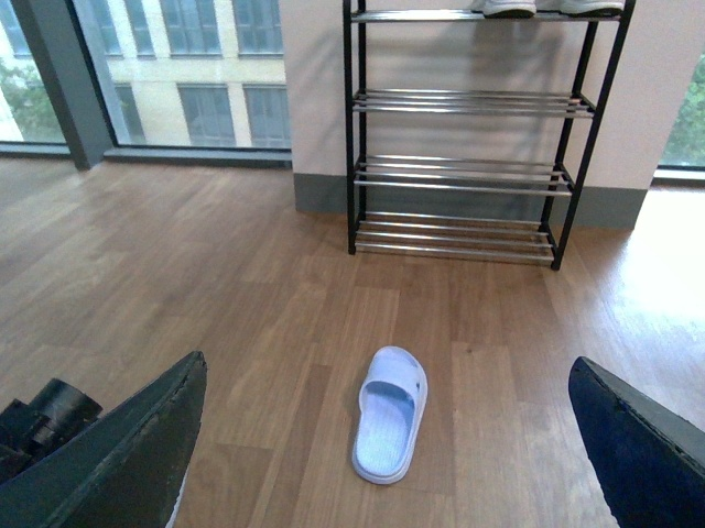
Input: Camera-to-point (187,206) range?
Output: Maybe 1.36 m.
Input: Camera-to-point (46,186) range?
Output: Maybe 1.52 m.
Input: Camera-to-point (525,183) range?
Output: Maybe 1.16 m.
Input: Camera-to-point (360,338) range?
Output: Maybe 0.84 m.
